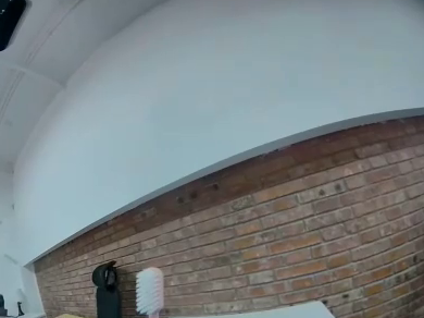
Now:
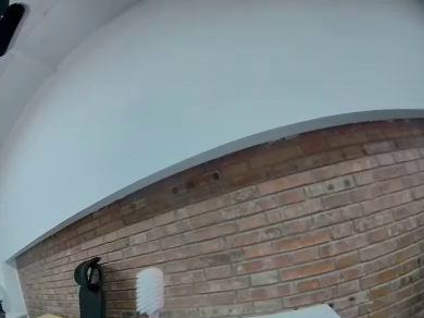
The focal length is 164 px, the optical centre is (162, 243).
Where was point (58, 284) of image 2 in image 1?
[75, 286]
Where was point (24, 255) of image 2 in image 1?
[42, 260]
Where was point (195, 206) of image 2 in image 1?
[198, 214]
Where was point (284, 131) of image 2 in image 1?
[274, 144]
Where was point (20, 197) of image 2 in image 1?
[38, 207]
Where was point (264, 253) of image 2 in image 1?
[260, 254]
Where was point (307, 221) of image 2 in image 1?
[299, 225]
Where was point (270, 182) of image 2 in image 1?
[264, 191]
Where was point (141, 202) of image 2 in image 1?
[151, 211]
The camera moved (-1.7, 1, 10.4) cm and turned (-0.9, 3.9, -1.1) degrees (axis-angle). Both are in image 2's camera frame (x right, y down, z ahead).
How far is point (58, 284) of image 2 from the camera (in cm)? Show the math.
Match in image 1: (75, 286)
Lens distortion: too large to triangulate
Estimated depth ≈ 122.7 cm
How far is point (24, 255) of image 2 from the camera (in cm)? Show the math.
Match in image 1: (42, 260)
Lens distortion: too large to triangulate
Estimated depth ≈ 153.0 cm
